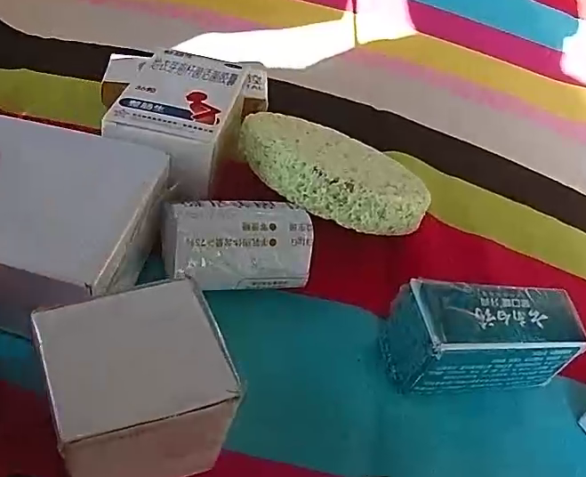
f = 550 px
foreground pick, the large grey box located at <20, 211> vs the white medicine carton located at <180, 112>:
large grey box
depth reading for the small wrapped packet located at <237, 246> (m):
0.168
the teal box located at <483, 334> depth from viewpoint (m):
0.160
far object the spot at <328, 119> vs the green sponge disc located at <331, 174>:
spot at <328, 119>
the grey cube box located at <136, 396> z-depth (m):
0.104
the spot at <69, 375> camera depth (m):
0.103
extra depth of the spot at <381, 128> over the spot at <20, 325> (m):
0.146
